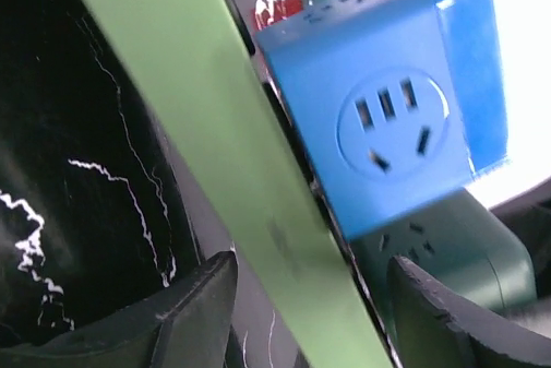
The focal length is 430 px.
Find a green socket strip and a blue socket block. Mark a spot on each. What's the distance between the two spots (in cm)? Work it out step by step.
Green socket strip: pixel (155, 1), depth ≈ 9.6 cm
Blue socket block: pixel (385, 71), depth ≈ 10.5 cm
Difference across the image ≈ 5.5 cm
Depth difference = 10.5 - 9.6 = 0.9 cm
Total distance = sqrt(difference across the image^2 + depth difference^2) = sqrt(5.5^2 + 0.9^2) = 5.6 cm
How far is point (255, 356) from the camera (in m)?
0.20
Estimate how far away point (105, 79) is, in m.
0.13
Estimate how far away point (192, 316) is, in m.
0.10
